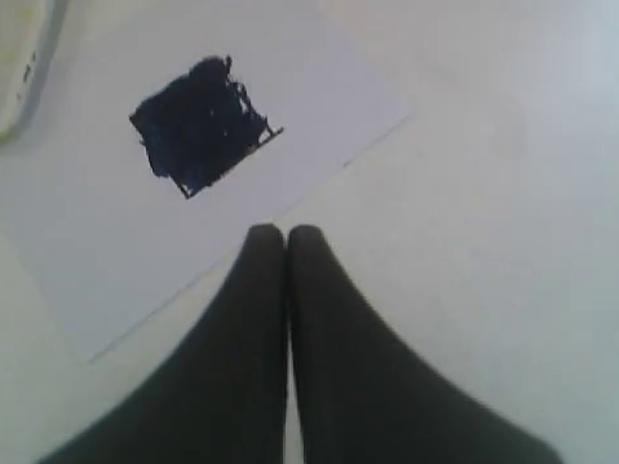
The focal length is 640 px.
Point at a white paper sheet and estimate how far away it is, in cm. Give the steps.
Location: (109, 237)
Edges: (20, 254), (325, 20)
Size in the image = sqrt((325 - 20)^2 + (254 - 20)^2) = 384 px
Physical size ≈ 28.8 cm
Distance = focal length * physical size / size in the image = 640 * 28.8 / 384 = 48.0 cm
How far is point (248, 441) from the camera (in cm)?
6.3
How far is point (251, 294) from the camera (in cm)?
9.4
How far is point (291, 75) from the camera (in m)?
0.495
